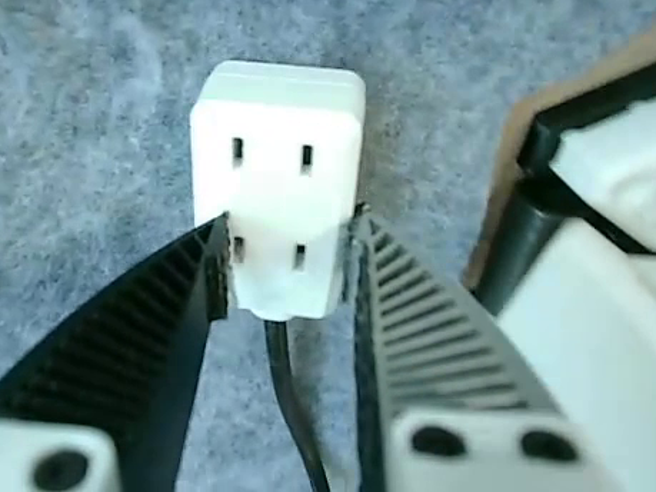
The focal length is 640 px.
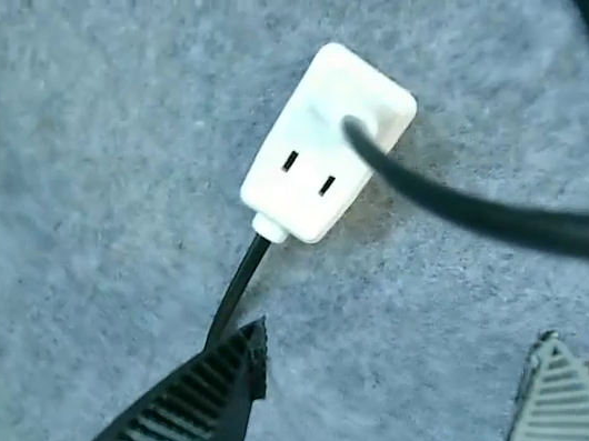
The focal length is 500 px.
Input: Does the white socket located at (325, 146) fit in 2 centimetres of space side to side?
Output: No.
